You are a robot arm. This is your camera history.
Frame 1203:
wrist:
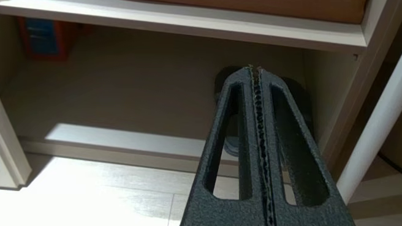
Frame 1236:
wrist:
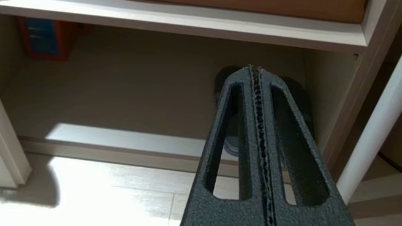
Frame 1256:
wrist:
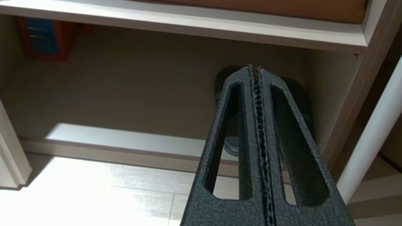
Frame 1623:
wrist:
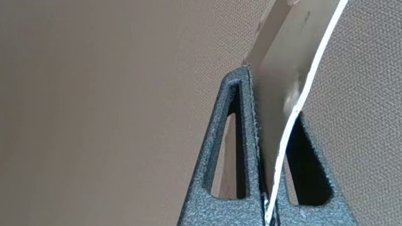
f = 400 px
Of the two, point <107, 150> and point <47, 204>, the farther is point <47, 204>.
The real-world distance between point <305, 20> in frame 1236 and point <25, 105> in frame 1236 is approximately 28 inches.
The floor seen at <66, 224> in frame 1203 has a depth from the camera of 34 inches.
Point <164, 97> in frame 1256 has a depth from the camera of 41 inches.
